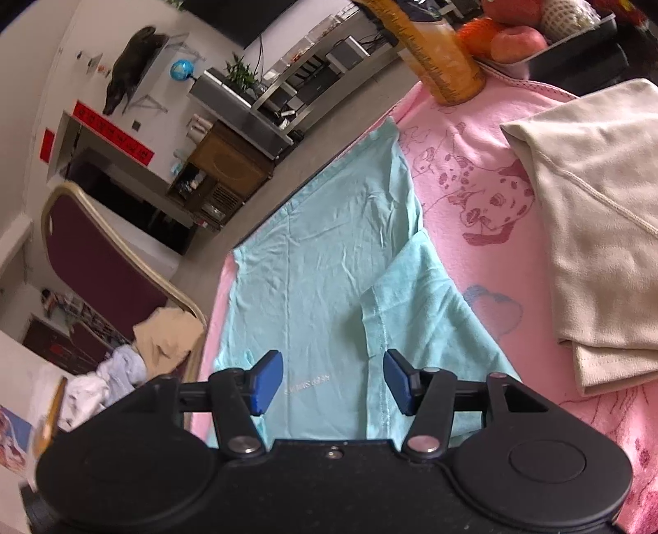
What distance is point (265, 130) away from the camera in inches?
81.01

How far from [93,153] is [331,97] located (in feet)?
8.579

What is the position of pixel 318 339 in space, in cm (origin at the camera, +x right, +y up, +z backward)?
(-1.8, -5.7, -32.1)

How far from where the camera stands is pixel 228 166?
210.1cm

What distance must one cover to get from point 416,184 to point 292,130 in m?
2.150

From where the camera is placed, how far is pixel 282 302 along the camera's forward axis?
41.2 centimetres

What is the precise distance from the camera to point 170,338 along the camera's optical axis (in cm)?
52.6

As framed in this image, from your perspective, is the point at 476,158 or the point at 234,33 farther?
the point at 234,33

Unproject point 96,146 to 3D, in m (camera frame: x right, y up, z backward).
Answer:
(-2.413, 1.402, -2.142)

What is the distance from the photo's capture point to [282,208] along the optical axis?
0.572 metres

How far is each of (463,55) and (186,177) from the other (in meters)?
2.448

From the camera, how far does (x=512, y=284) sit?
0.199 meters

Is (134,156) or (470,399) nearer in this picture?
(470,399)

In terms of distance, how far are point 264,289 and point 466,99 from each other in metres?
0.414

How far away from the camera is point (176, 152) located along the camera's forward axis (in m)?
2.221

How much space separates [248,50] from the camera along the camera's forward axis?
1.694 metres

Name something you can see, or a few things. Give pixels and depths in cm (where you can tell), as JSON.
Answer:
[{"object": "teal T-shirt", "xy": [329, 263], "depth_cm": 37.8}, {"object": "pink blanket", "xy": [472, 192], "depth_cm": 26.7}, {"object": "fruit tray", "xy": [547, 37]}, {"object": "orange bottle", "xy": [440, 54], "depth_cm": 29.4}, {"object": "folded beige garment", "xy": [596, 214], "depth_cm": 14.0}, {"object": "maroon chair", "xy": [103, 255], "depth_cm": 56.5}]
